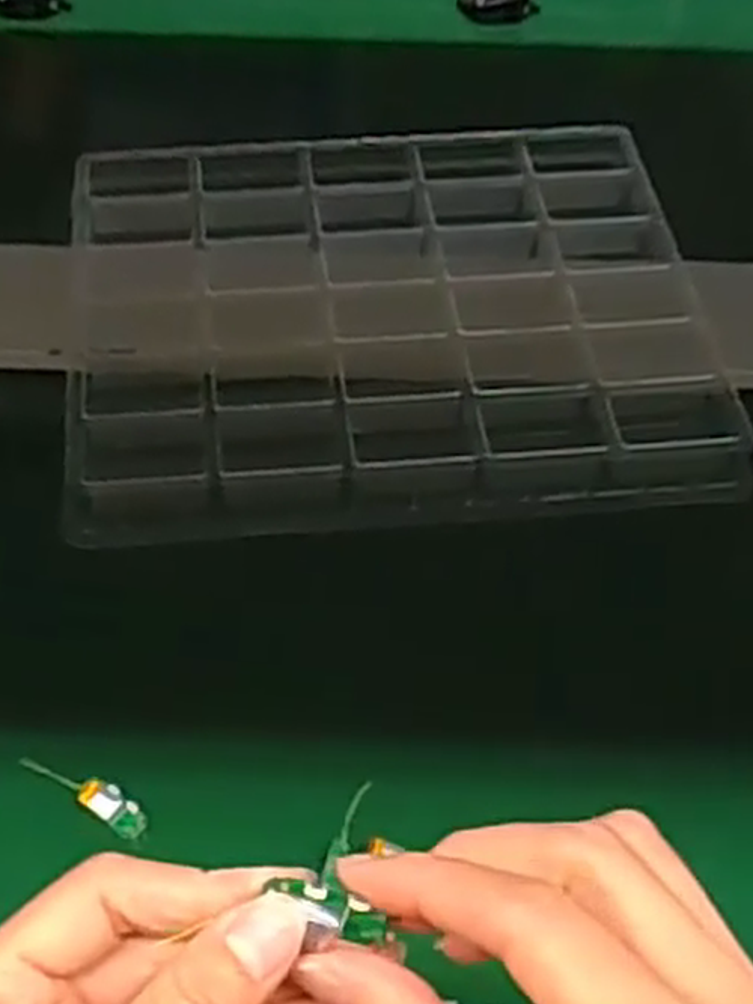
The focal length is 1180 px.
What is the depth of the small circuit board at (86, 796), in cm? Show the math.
Opposite edges: (23, 757), (136, 841)
Actual size ≈ 5.2 cm
Size in the image = sqrt((136 - 23)^2 + (841 - 757)^2) = 141 px
Depth = focal length * actual size / size in the image = 1180 * 5.2 / 141 = 43.5 cm
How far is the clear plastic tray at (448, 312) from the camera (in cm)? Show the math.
Opposite edges: (64, 433), (738, 394)
Actual size ≈ 32.8 cm
Size in the image = sqrt((738 - 64)^2 + (433 - 394)^2) = 675 px
Depth = focal length * actual size / size in the image = 1180 * 32.8 / 675 = 57.3 cm
